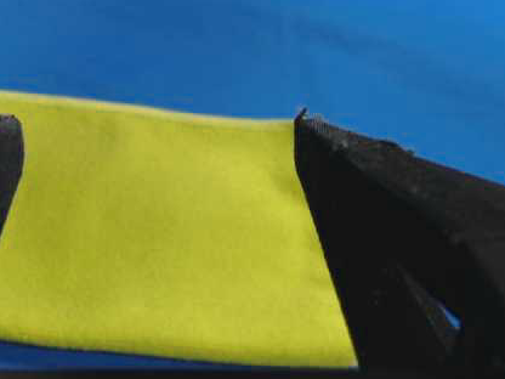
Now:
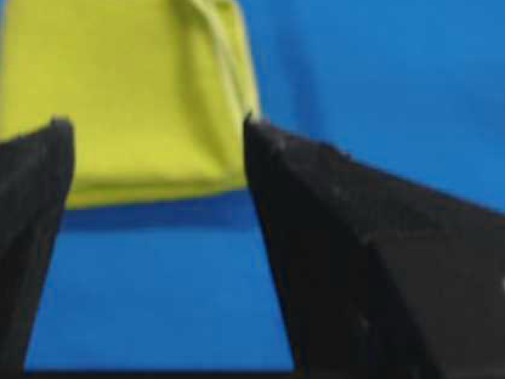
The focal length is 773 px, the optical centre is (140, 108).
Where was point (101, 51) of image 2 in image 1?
[123, 165]
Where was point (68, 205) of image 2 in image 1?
[63, 345]
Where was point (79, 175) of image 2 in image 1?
[81, 312]
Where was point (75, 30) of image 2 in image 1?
[98, 137]
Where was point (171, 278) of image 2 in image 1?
out of view
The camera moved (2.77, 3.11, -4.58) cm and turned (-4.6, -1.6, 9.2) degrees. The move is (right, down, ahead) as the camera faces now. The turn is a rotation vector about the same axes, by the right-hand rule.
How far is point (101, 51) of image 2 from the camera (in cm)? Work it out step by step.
Same point in image 1: (123, 165)
Lens distortion: small
Without the rotation = (123, 165) rotated by (4.6, 1.6, -9.2) degrees = (149, 103)
Disparity in y = 103 - 51 = 52 px
Pixels from centre = 103 - 108 = -5 px
Depth = (focal length * move down - pixels from centre * move ahead) / disparity = (773 * 3.11 - (-5) * (-4.58)) / 52 = (2404.03 - 22.9) / 52 = 2381.13 / 52 = 45.8 cm
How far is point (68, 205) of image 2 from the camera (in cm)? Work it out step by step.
Same point in image 1: (63, 345)
Lens distortion: small
Without the rotation = (63, 345) rotated by (4.6, 1.6, -9.2) degrees = (119, 286)
Disparity in y = 286 - 205 = 81 px
Pixels from centre = 286 - 108 = 178 px
Depth = (focal length * move down - pixels from centre * move ahead) / disparity = (773 * 3.11 - 178 * (-4.58)) / 81 = (2404.03 - (-815.24)) / 81 = 3219.27 / 81 = 39.7 cm
